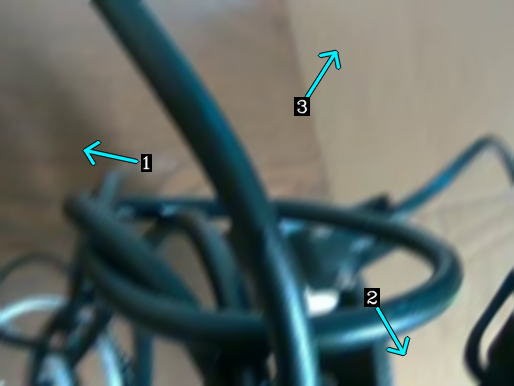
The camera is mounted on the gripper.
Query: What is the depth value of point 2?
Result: 91.8 cm
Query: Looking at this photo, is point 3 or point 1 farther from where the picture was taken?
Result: point 3
